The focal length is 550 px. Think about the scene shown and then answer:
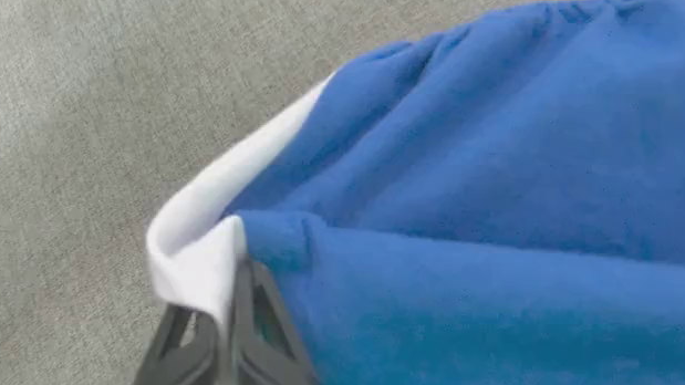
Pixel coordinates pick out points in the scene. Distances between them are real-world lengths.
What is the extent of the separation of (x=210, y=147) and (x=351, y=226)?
0.240 ft

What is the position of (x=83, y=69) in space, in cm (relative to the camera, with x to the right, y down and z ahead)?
(-10.0, -4.9, 19.9)

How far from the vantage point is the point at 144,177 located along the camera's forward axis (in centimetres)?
17.6

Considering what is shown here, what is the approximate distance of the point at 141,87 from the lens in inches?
7.52

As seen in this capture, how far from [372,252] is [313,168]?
3.1 centimetres

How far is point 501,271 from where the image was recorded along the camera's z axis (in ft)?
0.354

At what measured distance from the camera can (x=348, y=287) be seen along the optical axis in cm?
10.2

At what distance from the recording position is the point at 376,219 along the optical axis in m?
0.125

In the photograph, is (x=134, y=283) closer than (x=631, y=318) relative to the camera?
No

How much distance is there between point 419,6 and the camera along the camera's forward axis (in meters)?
0.191

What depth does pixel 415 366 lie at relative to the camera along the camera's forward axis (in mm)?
105

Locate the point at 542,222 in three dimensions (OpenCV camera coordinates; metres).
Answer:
(0.042, 0.007, 0.129)

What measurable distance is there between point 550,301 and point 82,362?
129 millimetres

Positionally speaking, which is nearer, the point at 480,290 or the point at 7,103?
the point at 480,290

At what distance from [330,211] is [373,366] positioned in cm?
3.4

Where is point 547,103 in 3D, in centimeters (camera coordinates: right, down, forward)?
(4.3, -1.9, 13.1)

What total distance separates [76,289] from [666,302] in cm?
15.3

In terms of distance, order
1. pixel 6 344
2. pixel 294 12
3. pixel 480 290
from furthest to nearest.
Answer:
pixel 294 12 → pixel 6 344 → pixel 480 290

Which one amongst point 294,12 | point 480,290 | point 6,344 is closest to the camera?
point 480,290

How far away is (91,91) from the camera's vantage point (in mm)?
194

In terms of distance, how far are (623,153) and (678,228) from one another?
21mm

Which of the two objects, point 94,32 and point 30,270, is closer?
point 30,270

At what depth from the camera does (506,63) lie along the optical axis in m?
0.140
